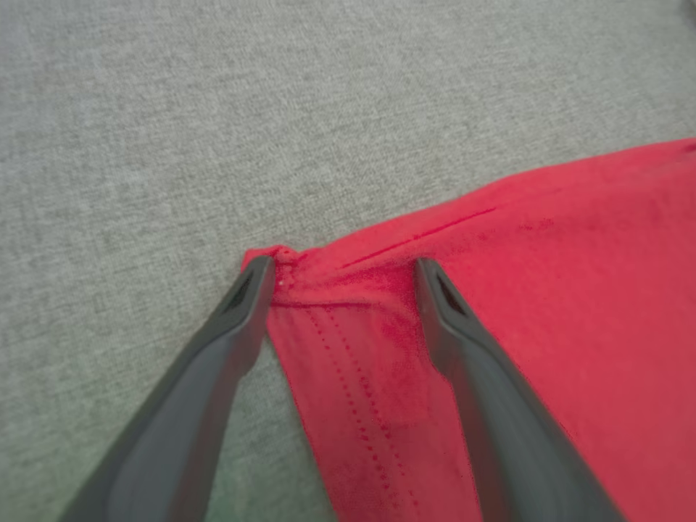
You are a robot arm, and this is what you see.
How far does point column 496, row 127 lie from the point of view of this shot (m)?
0.133
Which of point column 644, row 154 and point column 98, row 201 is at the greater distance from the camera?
point column 644, row 154
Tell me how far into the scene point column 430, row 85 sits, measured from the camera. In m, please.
0.131
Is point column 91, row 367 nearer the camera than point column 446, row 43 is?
yes
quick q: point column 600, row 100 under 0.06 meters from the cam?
no
